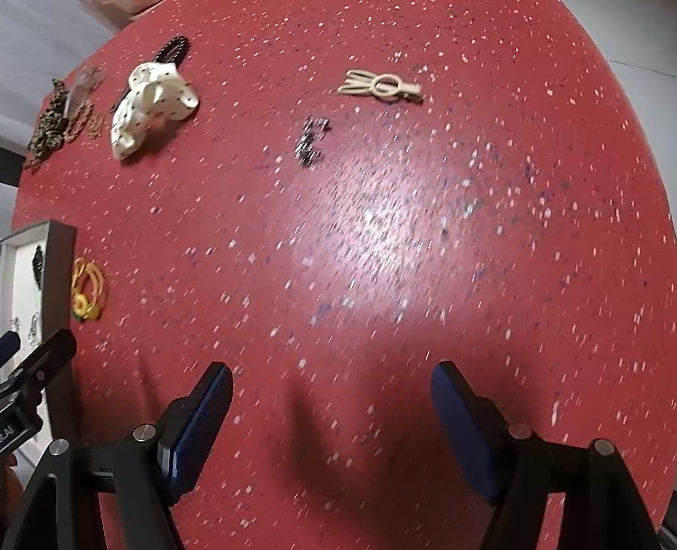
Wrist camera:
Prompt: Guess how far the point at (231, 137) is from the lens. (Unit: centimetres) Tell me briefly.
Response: The camera is separated from the point at (231, 137) by 20.7 cm.

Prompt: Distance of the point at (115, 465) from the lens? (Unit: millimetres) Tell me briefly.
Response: The point at (115, 465) lies at roughly 55 mm from the camera.

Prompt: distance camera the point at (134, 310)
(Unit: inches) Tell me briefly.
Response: Along the camera's viewing axis, the point at (134, 310) is 8.3 in out.

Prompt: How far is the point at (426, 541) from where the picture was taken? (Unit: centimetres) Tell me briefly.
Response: The point at (426, 541) is at a depth of 14.5 cm.

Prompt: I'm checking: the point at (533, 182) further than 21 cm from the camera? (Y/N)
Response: N

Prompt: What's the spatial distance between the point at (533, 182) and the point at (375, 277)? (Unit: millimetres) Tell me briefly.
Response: Going straight from the point at (533, 182) to the point at (375, 277) covers 109 mm.

